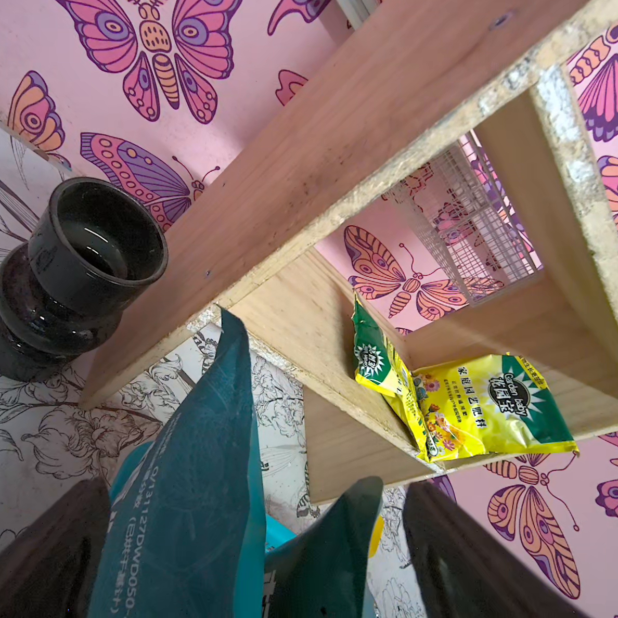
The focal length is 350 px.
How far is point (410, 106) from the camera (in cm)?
18.4
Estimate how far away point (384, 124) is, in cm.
19.4
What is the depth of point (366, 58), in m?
0.259
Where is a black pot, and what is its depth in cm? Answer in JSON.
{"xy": [67, 261], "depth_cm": 23.0}
